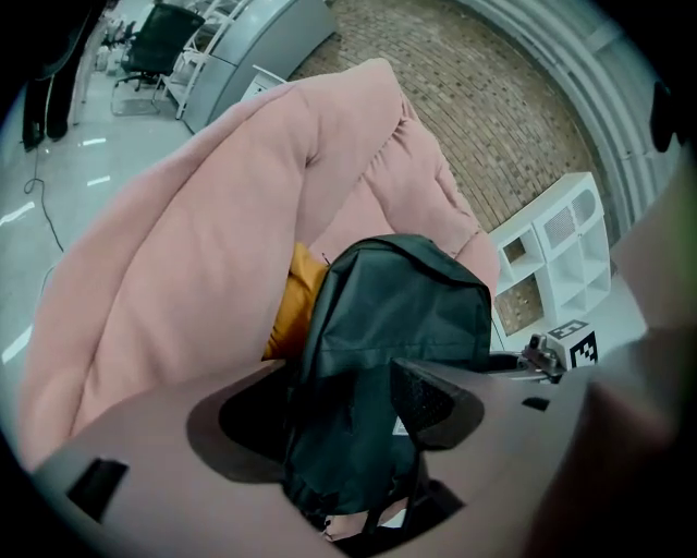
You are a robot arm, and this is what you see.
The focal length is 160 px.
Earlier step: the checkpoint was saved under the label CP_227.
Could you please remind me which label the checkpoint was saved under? CP_227
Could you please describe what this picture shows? A wide-angle view from a gripper shows a dark backpack and something orange-yellow on a large pink cushioned seat, with a white shelf, a brick-patterned surface and an office chair around it.
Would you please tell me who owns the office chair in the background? Sorry, the photo can't show that.
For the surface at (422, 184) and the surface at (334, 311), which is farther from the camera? the surface at (422, 184)
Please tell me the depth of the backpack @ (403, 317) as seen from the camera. 0.164 meters
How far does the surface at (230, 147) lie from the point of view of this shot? 0.082 meters
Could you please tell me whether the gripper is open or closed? The gripper looks open, with its two fingers apart.
